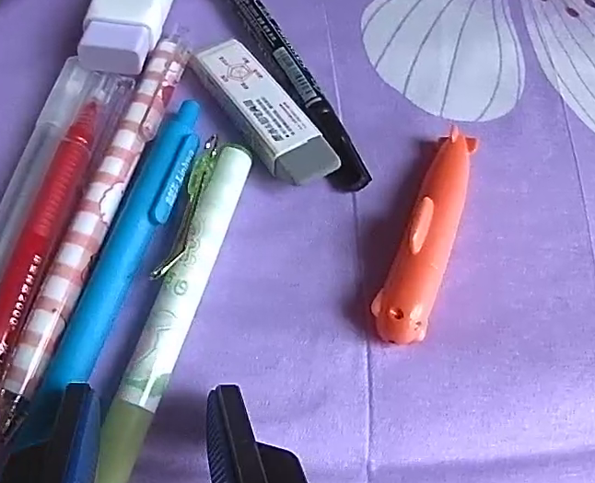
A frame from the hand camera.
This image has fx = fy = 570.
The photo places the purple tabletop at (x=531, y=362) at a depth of 14.1 centimetres.
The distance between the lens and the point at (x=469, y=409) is 13.4 centimetres.
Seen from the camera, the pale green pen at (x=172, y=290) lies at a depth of 13.7 centimetres.
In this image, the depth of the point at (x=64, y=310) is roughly 13.0 centimetres.
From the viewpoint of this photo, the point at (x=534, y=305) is 14.9 centimetres away.
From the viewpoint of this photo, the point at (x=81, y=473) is 9.1 centimetres away.
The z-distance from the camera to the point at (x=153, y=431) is 12.6 centimetres.
